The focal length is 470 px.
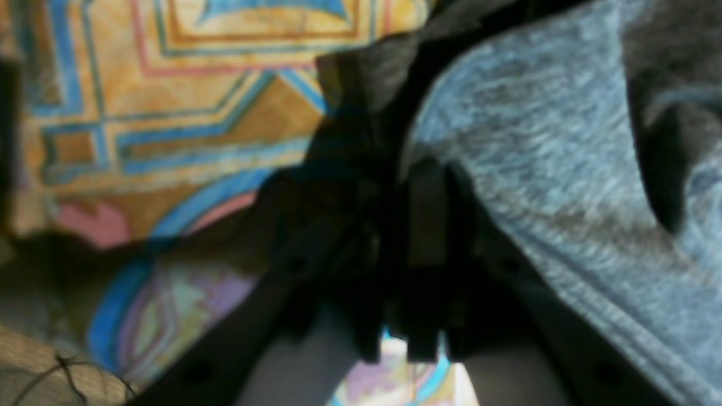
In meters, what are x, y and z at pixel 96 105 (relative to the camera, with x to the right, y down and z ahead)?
(-0.060, -0.022, 0.116)

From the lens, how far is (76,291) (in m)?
0.122

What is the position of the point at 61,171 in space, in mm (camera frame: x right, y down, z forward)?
(-68, -7, 116)

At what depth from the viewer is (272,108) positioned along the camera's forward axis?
0.129 m

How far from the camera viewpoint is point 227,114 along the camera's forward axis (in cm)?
12.5

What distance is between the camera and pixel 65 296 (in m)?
0.121

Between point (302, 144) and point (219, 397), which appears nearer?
point (219, 397)

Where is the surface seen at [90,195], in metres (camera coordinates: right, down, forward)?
(-0.064, -0.002, 0.119)

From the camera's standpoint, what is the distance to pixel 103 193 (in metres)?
0.120

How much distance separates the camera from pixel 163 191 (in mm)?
124

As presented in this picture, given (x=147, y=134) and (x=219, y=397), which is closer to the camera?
(x=219, y=397)

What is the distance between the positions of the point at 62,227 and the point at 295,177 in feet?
0.184

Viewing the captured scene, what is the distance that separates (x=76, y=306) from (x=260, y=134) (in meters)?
0.062

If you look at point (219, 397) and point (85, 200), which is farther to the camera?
point (85, 200)

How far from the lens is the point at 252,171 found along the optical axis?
13.0cm

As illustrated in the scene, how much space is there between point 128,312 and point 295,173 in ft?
0.181

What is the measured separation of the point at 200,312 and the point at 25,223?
4.4cm

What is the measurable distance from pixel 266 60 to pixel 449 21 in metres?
0.050

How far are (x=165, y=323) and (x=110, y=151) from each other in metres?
0.046

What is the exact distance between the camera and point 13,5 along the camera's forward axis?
10.7 centimetres

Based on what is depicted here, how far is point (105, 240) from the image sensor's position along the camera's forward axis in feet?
0.401
